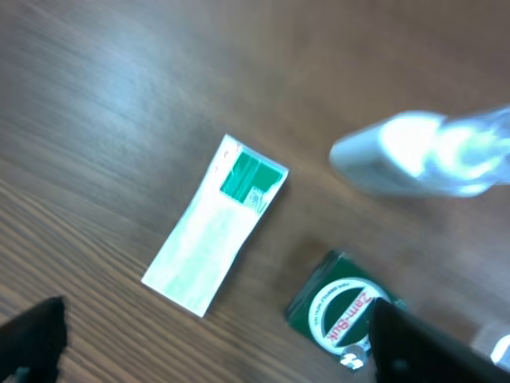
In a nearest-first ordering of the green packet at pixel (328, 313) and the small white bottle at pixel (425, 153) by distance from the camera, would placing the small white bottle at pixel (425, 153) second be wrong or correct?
wrong

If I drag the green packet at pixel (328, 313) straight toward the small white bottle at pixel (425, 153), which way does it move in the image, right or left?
right

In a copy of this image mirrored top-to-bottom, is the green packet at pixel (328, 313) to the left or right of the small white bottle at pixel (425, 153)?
left

